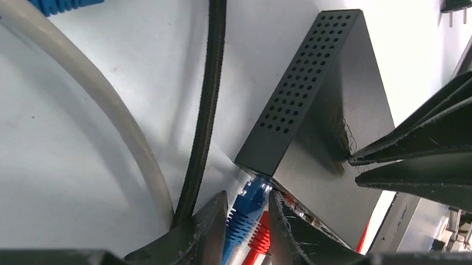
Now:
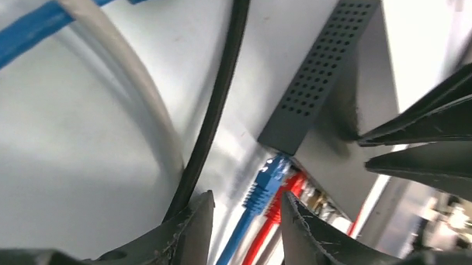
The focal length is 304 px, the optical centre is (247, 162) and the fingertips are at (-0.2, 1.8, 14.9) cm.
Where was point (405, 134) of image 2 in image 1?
[398, 149]
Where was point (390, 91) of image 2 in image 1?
[380, 107]
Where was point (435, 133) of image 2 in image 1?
[431, 146]
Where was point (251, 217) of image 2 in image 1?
[231, 247]
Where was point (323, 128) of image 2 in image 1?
[306, 145]
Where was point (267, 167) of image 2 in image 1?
[246, 190]
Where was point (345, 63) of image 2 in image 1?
[325, 75]
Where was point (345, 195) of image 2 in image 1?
[340, 219]
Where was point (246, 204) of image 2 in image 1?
[225, 233]
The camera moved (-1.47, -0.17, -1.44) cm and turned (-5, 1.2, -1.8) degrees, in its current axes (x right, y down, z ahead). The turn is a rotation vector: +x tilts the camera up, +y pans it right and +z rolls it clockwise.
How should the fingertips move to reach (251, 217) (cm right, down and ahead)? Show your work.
In image 1: (231, 247)
Lens distortion: small
Corrected for the turn = (231, 247) rotated by (5, -1.2, 1.8) degrees = (223, 218)
Shift in x = 223 - 251 = -28 px
Pixels from centre = 223 - 247 = -24 px
Depth = (focal length × move right - pixels from centre × move ahead) / shift = (304 × (-1.47) - (-24) × (-1.44)) / (-28) = (-446.88 - 34.56) / (-28) = -481.44 / (-28) = 17.2 cm
Right of the camera = (x - centre x) × depth / focal length = (251 - 247) × 17.2 / 304 = 0.2 cm
Down from the camera = (y - centre y) × depth / focal length = (217 - 162) × 17.2 / 304 = 3.1 cm
Offset = (right, down, depth) - fingertips = (0.2, 3.1, 17.2) - (-0.2, 1.8, 14.9) = (0.4, 1.3, 2.3) cm
Is that point where the fingertips would close? no
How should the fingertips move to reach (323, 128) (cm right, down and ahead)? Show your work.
In image 1: (306, 145)
Lens distortion: small
Corrected for the turn = (306, 145) rotated by (5, -1.2, 1.8) degrees = (301, 120)
Shift in x = 301 - 323 = -22 px
Pixels from centre = 301 - 247 = 54 px
Depth = (focal length × move right - pixels from centre × move ahead) / shift = (304 × (-1.47) - 54 × (-1.44)) / (-22) = (-446.88 - (-77.76)) / (-22) = -369.12 / (-22) = 16.8 cm
Right of the camera = (x - centre x) × depth / focal length = (323 - 247) × 16.8 / 304 = 4.2 cm
Down from the camera = (y - centre y) × depth / focal length = (128 - 162) × 16.8 / 304 = -1.9 cm
Offset = (right, down, depth) - fingertips = (4.2, -1.9, 16.8) - (-0.2, 1.8, 14.9) = (4.4, -3.7, 1.9) cm
Is that point where the fingertips would close? no
